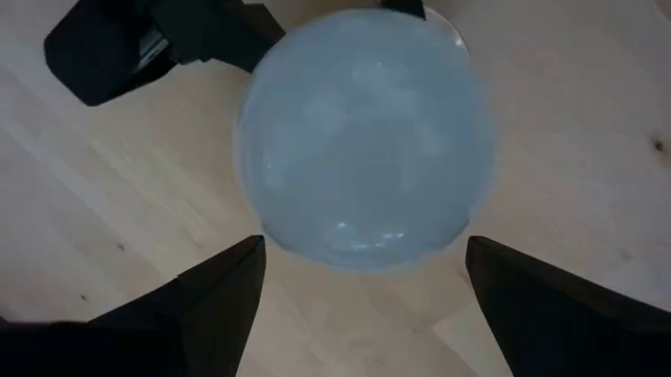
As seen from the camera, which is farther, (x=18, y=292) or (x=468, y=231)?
(x=18, y=292)

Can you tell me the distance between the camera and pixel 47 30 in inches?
8.82

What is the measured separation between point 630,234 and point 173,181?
0.294 m

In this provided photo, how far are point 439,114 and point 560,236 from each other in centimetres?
18.8

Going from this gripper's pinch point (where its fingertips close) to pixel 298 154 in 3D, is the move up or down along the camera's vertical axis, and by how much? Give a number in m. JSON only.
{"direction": "up", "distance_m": 0.026}

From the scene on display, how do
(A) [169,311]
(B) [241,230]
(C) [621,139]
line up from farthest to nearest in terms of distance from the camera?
1. (B) [241,230]
2. (C) [621,139]
3. (A) [169,311]

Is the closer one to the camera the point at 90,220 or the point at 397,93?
the point at 397,93

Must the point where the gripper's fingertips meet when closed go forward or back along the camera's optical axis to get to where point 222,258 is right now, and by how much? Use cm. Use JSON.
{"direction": "back", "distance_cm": 2.3}

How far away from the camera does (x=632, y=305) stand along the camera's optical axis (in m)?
0.063

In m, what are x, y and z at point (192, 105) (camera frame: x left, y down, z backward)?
(0.096, -0.057, -0.222)

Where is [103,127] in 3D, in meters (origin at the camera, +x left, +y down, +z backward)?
(0.166, -0.046, -0.238)

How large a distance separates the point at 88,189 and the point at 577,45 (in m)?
0.333

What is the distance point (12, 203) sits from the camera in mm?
272

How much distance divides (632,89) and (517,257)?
15.7 centimetres

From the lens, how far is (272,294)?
0.253 m

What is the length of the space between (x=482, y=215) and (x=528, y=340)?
5.44 inches

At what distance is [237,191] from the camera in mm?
234

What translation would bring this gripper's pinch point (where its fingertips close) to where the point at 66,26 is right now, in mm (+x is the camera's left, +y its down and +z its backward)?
(101, -74, -3)

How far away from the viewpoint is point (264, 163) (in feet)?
0.228

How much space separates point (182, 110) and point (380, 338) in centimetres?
21.1

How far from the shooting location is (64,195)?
0.261 metres

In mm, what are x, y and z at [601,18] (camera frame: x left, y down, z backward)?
(-134, -88, -170)

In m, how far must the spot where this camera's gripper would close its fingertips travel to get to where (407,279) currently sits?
0.133

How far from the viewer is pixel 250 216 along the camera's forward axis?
238 mm

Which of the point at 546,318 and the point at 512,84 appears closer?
the point at 546,318

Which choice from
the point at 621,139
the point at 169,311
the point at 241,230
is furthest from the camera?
the point at 241,230

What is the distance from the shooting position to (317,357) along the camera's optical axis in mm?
262
